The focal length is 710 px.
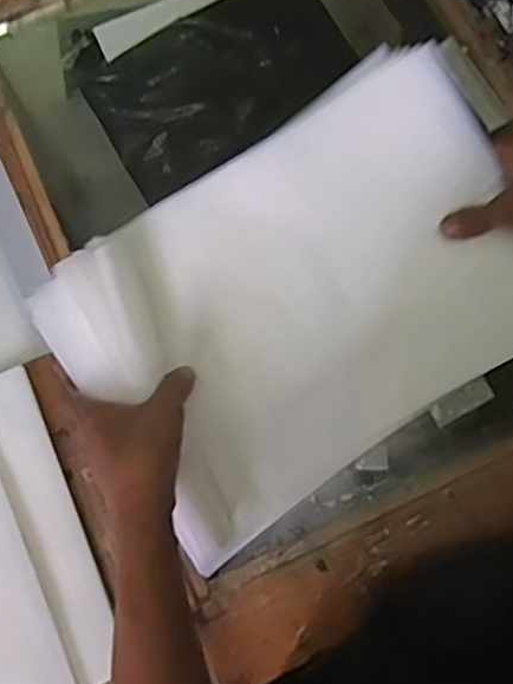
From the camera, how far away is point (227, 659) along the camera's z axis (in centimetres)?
57.0

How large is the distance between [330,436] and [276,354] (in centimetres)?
8.1

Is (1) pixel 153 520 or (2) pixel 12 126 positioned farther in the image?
(2) pixel 12 126

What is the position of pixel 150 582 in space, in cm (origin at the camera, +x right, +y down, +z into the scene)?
(-6.5, 14.5, 44.4)

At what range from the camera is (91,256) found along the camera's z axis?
0.52 metres

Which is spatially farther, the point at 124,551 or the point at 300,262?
the point at 300,262

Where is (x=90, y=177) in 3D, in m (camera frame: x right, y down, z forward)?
(-0.243, -0.241, 1.007)

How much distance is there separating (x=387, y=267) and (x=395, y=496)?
7.34 inches

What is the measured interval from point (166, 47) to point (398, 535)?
19.20 inches

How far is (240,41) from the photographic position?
65.8 centimetres

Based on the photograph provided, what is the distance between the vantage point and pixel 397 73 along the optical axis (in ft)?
1.75

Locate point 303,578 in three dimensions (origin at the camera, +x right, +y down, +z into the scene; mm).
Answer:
(36, 184, 583)

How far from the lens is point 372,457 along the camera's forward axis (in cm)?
60.1

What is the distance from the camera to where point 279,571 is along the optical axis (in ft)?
1.91

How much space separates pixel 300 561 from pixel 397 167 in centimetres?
32.4

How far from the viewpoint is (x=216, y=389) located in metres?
0.58

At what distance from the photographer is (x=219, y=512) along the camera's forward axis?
1.796 ft

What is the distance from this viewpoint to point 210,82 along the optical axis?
655mm

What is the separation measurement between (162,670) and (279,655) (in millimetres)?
170

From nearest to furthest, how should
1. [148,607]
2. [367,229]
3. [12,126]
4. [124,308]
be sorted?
[148,607] → [124,308] → [367,229] → [12,126]

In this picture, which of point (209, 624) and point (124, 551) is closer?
point (124, 551)

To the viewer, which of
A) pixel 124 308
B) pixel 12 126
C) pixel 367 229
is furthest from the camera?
pixel 12 126

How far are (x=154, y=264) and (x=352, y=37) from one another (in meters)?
0.47
